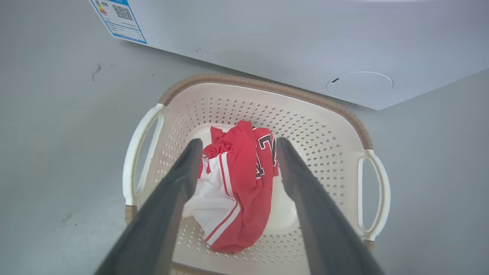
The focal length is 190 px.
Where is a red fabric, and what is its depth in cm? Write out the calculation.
Pixel: (238, 142)
Endpoints: (237, 123), (247, 246)
Size in the image = sqrt((247 - 237)^2 + (246 - 123)^2) = 123 px
Real size: about 19.4 cm
Depth = focal length * real size / size in the image = 190 * 19.4 / 123 = 30.0 cm
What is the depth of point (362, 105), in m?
0.464
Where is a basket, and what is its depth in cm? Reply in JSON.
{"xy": [214, 100], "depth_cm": 30.1}
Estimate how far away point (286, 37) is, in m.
0.286
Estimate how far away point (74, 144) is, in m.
0.353
